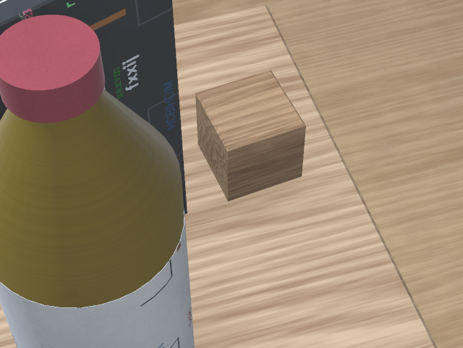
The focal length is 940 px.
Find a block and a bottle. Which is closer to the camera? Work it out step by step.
Block: pixel (250, 134), depth ≈ 44.6 cm
Bottle: pixel (85, 202), depth ≈ 27.8 cm
Depths: 27.8 < 44.6
Answer: bottle
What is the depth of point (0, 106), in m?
0.338
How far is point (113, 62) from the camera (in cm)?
36.2
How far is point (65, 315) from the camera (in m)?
0.303
